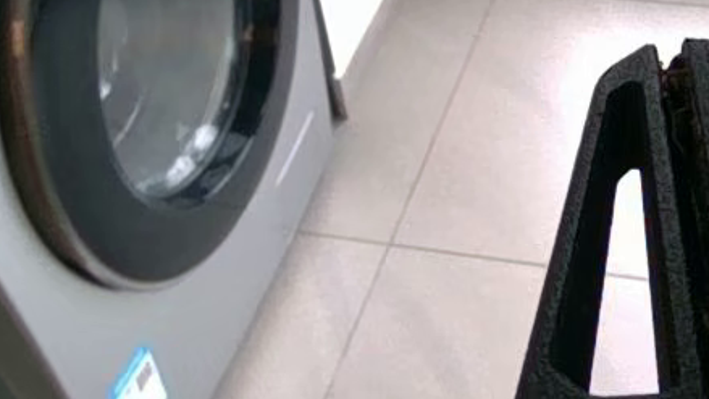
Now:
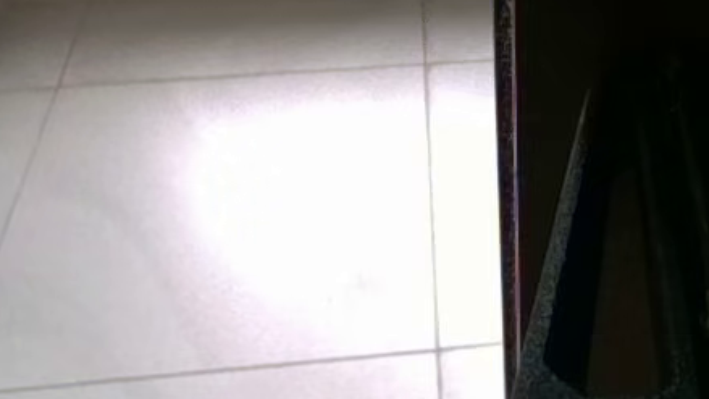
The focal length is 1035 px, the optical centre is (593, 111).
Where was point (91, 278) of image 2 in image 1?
[520, 166]
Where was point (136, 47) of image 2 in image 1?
out of view
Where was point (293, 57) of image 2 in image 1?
out of view
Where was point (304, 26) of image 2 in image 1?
out of view
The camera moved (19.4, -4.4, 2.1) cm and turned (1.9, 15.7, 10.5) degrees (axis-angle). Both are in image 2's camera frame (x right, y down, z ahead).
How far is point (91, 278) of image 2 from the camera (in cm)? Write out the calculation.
Same point in image 1: (520, 166)
Lens distortion: small
With the camera's turn undone = (520, 166) rotated by (-1.9, -15.7, -10.5) degrees = (238, 245)
Disparity in x = 238 - 91 = 147 px
Pixels from centre = 238 - 593 = -355 px
Depth = (focal length × move right - pixels from centre × move ahead) / disparity = (1035 × 19.4 - (-355) × 2.1) / 147 = (20079 - (-745.5)) / 147 = 20824.5 / 147 = 141.7 cm
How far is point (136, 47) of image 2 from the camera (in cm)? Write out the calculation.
Same point in image 1: out of view, so can't triangulate
Estimated depth ≈ 172.2 cm
